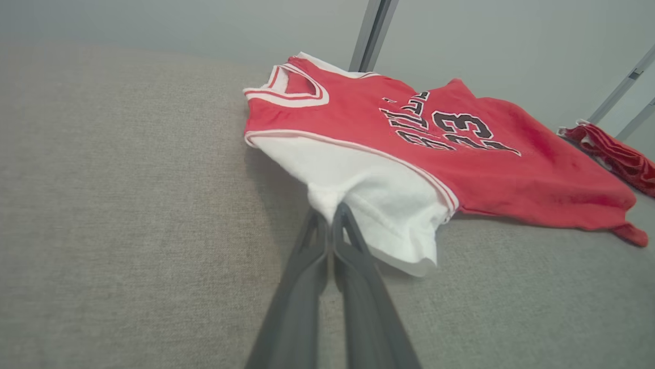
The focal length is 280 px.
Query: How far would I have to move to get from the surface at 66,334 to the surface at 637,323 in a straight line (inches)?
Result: 14.5 inches
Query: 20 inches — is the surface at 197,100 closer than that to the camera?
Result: Yep
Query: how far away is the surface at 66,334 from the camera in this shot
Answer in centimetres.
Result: 11.3 centimetres
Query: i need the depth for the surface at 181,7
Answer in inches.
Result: 21.1 inches
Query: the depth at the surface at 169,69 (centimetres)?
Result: 29.8 centimetres
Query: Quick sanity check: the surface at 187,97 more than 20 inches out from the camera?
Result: Nope
